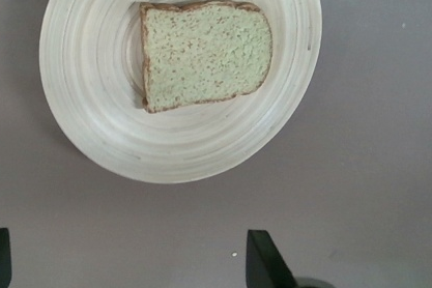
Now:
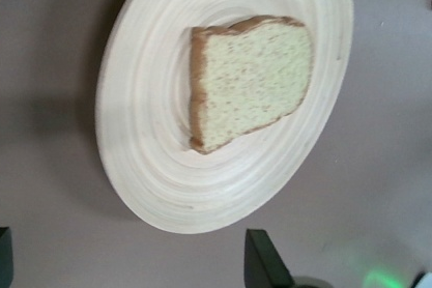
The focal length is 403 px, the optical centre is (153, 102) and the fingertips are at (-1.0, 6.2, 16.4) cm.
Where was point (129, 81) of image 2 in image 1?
[72, 38]
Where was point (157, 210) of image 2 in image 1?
[101, 150]
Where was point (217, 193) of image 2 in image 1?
[168, 152]
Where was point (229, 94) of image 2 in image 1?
[175, 64]
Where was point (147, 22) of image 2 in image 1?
out of view
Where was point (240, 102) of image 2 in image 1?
[188, 73]
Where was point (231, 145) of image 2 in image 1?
[185, 112]
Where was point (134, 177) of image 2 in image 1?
[77, 116]
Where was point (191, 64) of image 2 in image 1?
[140, 33]
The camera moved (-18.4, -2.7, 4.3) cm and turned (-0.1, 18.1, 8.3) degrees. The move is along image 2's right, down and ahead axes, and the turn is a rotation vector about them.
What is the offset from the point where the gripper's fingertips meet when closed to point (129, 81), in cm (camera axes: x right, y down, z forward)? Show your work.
Same point in image 1: (72, 38)
Lens distortion: small
Without the rotation = (72, 38) rotated by (0.1, -18.1, -8.3) degrees = (-84, 53)
Shift in x = -84 − 129 = -213 px
Pixels from centre = -84 − 153 = -237 px
Depth = (focal length × move right − pixels from centre × move ahead) / shift = (403 × (-18.4) − (-237) × 4.3) / (-213) = (-7415.2 − (-1019.1)) / (-213) = -6396.1 / (-213) = 30.0 cm
Right of the camera = (x − centre x) × depth / focal length = (129 − 153) × 30.0 / 403 = -1.8 cm
Down from the camera = (y − centre y) × depth / focal length = (81 − 102) × 30.0 / 403 = -1.6 cm
From the fingertips = (right, down, depth) − fingertips = (-1.8, -1.6, 30.0) − (-1.0, 6.2, 16.4) = (-0.8, -7.8, 13.6) cm
If I closed now, would that point be between the fingertips? no
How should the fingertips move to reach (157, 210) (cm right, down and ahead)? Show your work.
Same point in image 1: (101, 150)
Lens distortion: small
Without the rotation = (101, 150) rotated by (0.1, -18.1, -8.3) degrees = (-30, 171)
Shift in x = -30 − 157 = -187 px
Pixels from centre = -30 − 153 = -183 px
Depth = (focal length × move right − pixels from centre × move ahead) / shift = (403 × (-18.4) − (-183) × 4.3) / (-187) = (-7415.2 − (-786.9)) / (-187) = -6628.3 / (-187) = 35.4 cm
Right of the camera = (x − centre x) × depth / focal length = (157 − 153) × 35.4 / 403 = 0.4 cm
Down from the camera = (y − centre y) × depth / focal length = (210 − 102) × 35.4 / 403 = 9.5 cm
From the fingertips = (right, down, depth) − fingertips = (0.4, 9.5, 35.4) − (-1.0, 6.2, 16.4) = (1.4, 3.3, 19.0) cm
If I closed now, would that point be between the fingertips? no
